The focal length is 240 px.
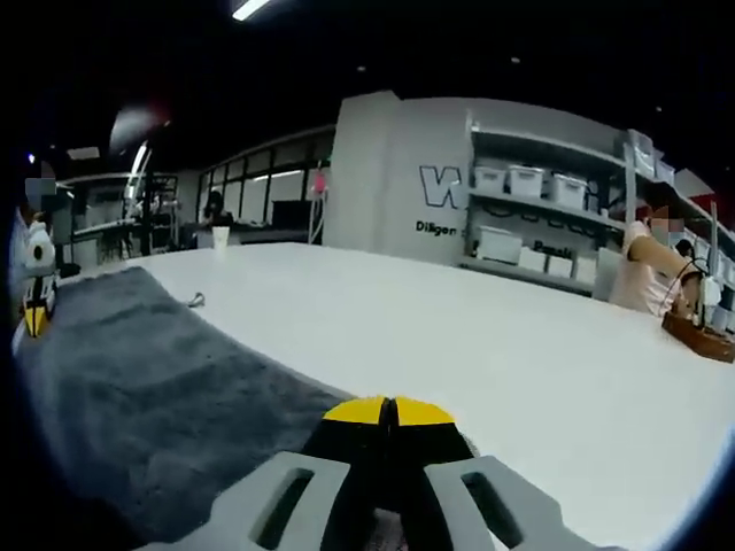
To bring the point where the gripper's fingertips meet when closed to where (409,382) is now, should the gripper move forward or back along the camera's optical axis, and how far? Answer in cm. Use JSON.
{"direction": "forward", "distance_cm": 5.1}

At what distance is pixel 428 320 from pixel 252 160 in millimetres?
5781

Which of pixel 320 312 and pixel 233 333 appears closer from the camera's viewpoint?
pixel 233 333

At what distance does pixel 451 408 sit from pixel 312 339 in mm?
146

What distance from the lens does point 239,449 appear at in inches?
3.37

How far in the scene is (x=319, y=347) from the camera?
0.22m

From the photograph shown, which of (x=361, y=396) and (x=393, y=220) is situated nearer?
(x=361, y=396)

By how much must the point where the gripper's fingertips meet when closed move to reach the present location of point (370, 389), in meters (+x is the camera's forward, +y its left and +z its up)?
(0.038, 0.020, -0.020)

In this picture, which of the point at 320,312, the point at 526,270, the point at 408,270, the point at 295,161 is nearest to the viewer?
the point at 320,312

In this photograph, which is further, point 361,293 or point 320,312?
point 361,293

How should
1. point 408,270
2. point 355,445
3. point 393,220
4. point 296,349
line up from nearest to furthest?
point 355,445 → point 296,349 → point 408,270 → point 393,220

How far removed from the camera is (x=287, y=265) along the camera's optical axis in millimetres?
587

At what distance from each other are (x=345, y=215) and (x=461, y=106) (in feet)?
6.45

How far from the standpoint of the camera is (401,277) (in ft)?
1.91

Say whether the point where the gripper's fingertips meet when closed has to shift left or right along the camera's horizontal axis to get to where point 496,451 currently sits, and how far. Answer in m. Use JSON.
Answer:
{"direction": "right", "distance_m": 0.056}

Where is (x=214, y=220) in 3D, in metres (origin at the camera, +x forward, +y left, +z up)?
(2.671, 2.300, 0.899)

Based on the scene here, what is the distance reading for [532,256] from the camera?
178.3 cm

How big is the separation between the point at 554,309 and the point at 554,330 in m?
0.16

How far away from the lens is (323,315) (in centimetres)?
29.7

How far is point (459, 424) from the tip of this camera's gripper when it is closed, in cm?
5.2

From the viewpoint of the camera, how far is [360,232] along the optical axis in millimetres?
2741

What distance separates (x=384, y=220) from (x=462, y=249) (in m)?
0.96

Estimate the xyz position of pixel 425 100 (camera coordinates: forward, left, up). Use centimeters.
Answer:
(231.6, -53.4, 229.1)

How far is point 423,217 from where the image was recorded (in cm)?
261.0

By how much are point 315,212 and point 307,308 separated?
2791mm

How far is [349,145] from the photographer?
8.567ft

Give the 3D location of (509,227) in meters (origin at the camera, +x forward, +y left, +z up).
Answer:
(2.220, -1.314, 0.605)
